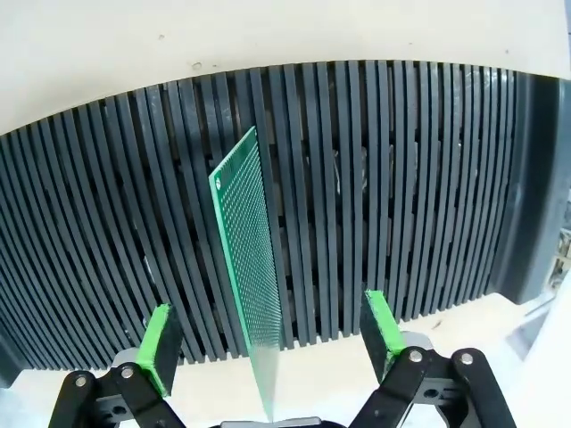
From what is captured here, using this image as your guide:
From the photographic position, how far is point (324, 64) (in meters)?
0.139

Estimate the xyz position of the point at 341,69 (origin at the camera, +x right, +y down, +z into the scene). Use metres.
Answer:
(0.026, -0.072, 0.141)

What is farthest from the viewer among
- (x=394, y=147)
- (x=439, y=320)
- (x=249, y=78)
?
(x=439, y=320)

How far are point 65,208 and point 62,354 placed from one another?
4.91 inches

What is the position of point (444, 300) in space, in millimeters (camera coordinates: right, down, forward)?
(118, 59, 216)

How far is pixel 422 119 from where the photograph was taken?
0.517 feet

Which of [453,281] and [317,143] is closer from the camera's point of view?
[317,143]

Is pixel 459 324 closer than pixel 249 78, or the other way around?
pixel 249 78

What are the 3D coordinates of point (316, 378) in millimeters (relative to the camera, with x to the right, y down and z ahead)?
(24, 129, 243)

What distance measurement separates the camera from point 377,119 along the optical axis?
15.6 centimetres

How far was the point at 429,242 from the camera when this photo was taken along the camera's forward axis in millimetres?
190

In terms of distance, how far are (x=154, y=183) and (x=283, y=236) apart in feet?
0.243

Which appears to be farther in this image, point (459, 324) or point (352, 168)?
point (459, 324)

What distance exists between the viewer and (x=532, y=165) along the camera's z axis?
0.568ft

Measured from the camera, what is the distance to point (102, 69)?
5.47 inches

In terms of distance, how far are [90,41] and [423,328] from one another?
0.320 meters

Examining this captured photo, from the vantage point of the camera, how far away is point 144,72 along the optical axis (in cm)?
14.5

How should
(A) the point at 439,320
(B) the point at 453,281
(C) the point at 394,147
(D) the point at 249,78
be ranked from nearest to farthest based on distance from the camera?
(D) the point at 249,78 → (C) the point at 394,147 → (B) the point at 453,281 → (A) the point at 439,320

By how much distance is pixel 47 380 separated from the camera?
21.7cm

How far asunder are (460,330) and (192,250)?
261 millimetres

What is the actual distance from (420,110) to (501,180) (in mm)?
84

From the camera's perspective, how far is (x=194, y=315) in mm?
187
